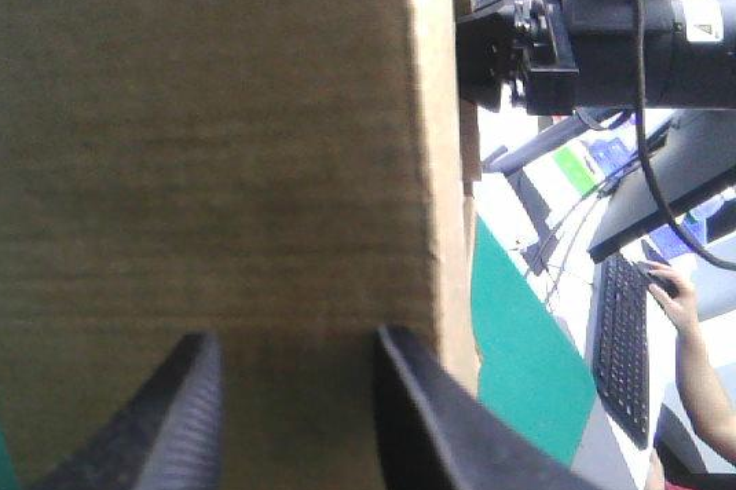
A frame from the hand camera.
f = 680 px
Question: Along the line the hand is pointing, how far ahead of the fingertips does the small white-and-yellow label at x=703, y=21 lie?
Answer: 25.1 centimeters

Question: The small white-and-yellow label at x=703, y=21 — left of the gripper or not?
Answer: nope

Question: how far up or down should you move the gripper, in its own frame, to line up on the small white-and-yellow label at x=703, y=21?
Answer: 3.4 centimeters up

